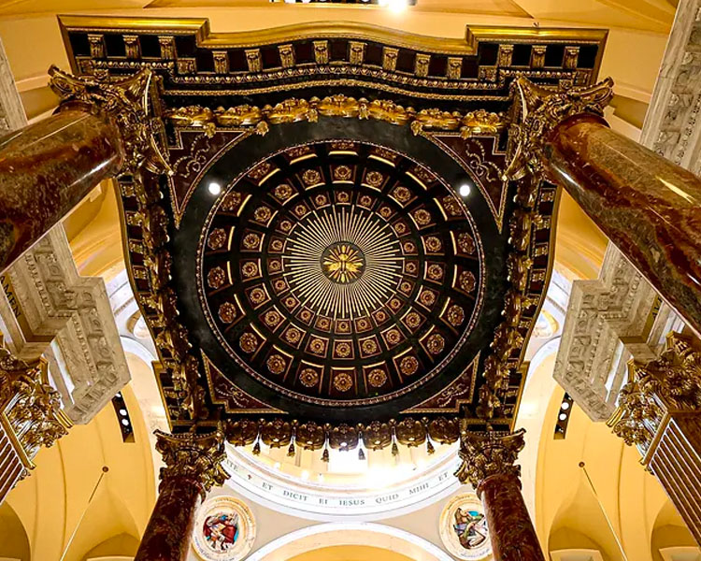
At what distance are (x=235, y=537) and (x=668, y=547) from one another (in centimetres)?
919

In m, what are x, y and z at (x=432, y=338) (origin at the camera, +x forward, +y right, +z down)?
(7.44, 1.17, 0.82)

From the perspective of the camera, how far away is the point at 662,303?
5.17 metres

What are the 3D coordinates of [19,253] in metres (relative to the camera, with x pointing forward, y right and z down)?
(3.03, -1.93, -0.15)

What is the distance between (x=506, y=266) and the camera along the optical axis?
21.4 ft

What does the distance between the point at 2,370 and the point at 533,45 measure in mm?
5822

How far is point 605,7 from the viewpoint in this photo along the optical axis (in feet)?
22.4

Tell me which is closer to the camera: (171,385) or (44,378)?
(44,378)

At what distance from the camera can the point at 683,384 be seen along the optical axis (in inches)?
182

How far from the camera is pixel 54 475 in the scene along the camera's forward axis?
35.0 ft

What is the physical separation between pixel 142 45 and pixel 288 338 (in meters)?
4.12

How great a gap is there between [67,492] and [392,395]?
306 inches

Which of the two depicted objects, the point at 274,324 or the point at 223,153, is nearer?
the point at 223,153

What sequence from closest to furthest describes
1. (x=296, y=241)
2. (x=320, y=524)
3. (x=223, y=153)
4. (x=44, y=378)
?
(x=44, y=378)
(x=223, y=153)
(x=296, y=241)
(x=320, y=524)

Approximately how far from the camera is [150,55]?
203 inches

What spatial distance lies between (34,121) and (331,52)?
13.4 ft

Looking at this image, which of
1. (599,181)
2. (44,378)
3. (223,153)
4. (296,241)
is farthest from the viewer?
(296,241)

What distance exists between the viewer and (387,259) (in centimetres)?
725

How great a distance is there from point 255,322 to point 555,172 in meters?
4.56

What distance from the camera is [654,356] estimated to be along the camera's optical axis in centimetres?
515

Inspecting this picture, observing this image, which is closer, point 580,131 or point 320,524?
point 580,131

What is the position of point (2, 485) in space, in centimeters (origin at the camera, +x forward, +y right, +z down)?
(453, -303, 178)

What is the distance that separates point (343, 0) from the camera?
7.56 m
